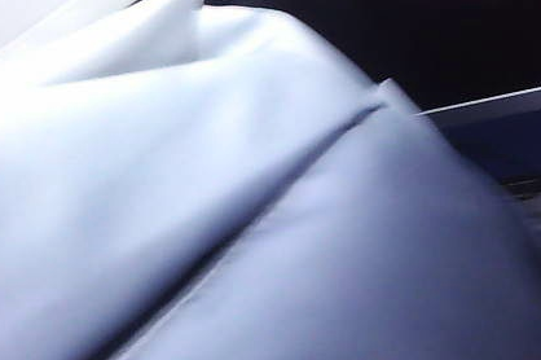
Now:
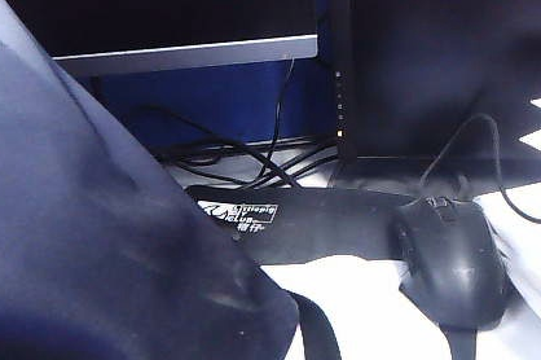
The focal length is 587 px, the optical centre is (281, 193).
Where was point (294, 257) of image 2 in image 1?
out of view
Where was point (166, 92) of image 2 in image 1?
[478, 127]
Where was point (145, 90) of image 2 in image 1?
[457, 127]
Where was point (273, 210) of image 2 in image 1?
out of view
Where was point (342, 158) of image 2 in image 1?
out of view
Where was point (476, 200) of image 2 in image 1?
out of view
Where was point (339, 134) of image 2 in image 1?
out of view
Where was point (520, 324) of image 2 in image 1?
out of view
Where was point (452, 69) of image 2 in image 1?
out of view
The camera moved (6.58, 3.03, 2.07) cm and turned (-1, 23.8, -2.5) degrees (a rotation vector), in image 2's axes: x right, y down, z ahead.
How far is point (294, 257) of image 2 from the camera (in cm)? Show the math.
Match in image 1: out of view, so can't triangulate
Estimated depth ≈ 43.8 cm
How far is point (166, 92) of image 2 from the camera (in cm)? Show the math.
Match in image 1: (478, 127)
Lens distortion: small
With the camera's turn undone = (478, 127) rotated by (1, -23.8, 2.5) degrees = (230, 123)
Parallax in x = 230 - 166 = 64 px
Pixels from centre = 230 - 281 = -51 px
Depth = (focal length · move right - pixels from centre · move ahead) / parallax = (587 · 6.58 - (-51) · 2.07) / 64 = (3862.46 - (-105.57)) / 64 = 3968.03 / 64 = 62.0 cm
